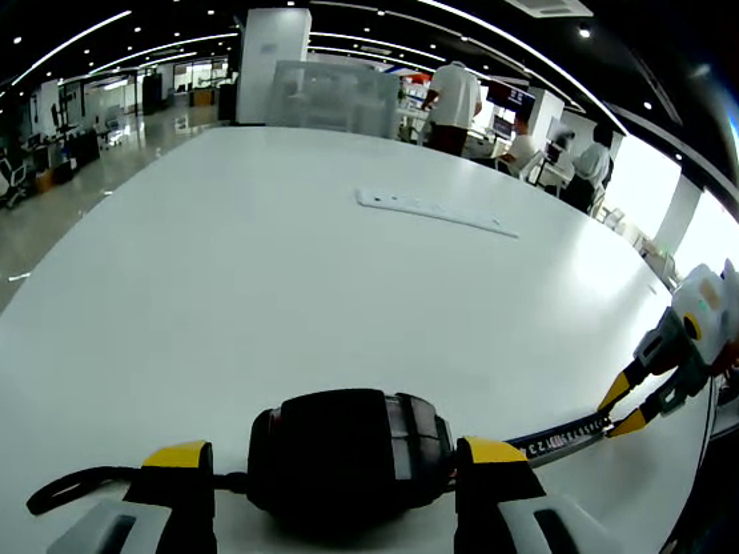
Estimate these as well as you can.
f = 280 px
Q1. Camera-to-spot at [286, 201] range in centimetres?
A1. 34.7

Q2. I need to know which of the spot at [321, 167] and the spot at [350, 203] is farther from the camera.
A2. spot at [321, 167]

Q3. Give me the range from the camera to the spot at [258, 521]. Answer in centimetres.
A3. 9.4

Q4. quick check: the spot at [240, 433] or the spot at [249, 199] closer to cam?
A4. spot at [240, 433]

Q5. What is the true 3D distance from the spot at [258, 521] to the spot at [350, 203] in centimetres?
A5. 35.9

